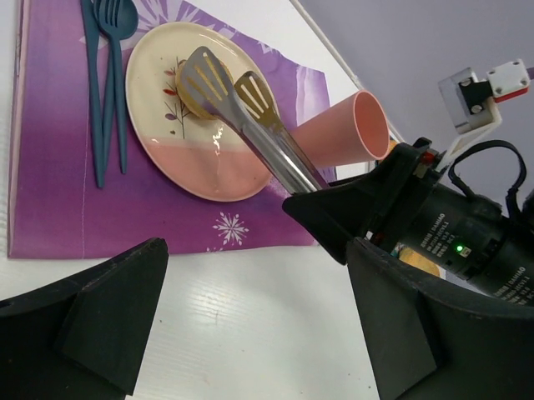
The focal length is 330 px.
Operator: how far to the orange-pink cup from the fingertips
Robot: 26.0cm
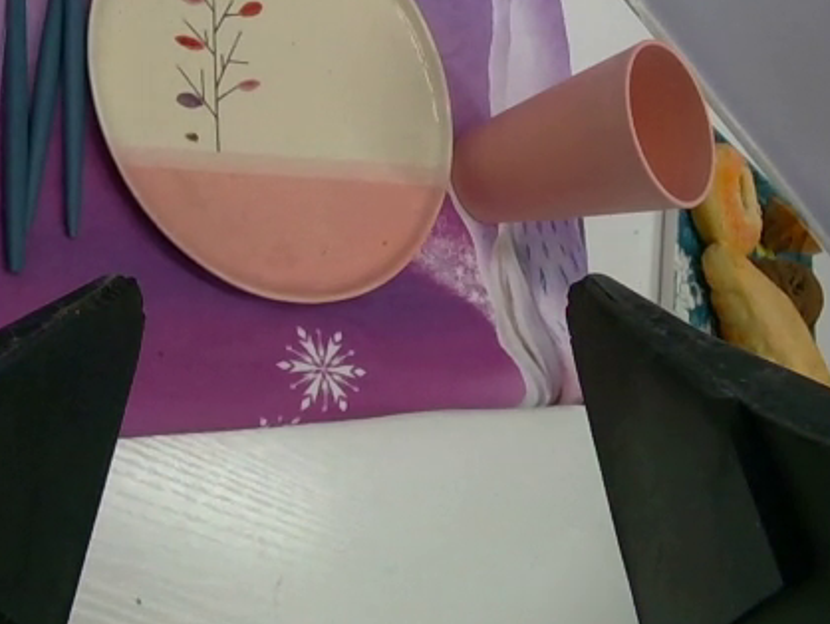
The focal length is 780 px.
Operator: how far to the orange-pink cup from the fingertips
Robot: 24.7cm
